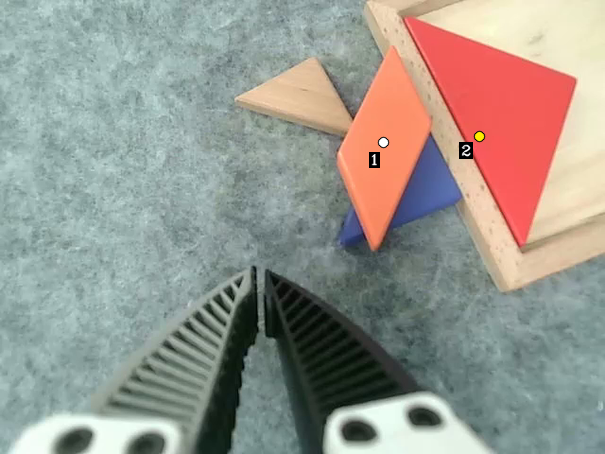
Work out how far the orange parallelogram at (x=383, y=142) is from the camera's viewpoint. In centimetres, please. 12.5
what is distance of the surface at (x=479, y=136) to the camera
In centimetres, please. 14.1
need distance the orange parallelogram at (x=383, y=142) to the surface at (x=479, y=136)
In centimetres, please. 3.9
